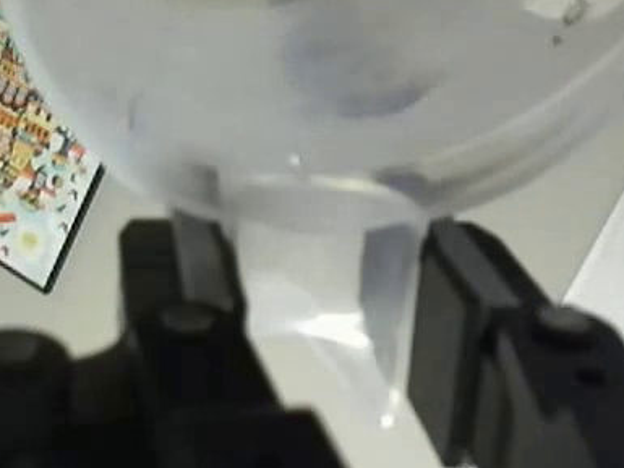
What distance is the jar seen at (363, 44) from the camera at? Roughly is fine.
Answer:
The depth is 0.17 m.
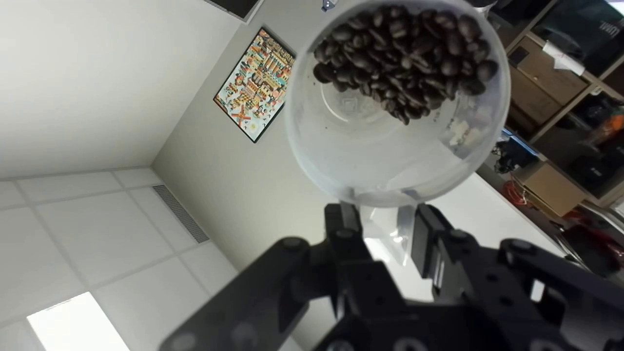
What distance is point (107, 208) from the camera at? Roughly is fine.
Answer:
The depth is 2.41 m.
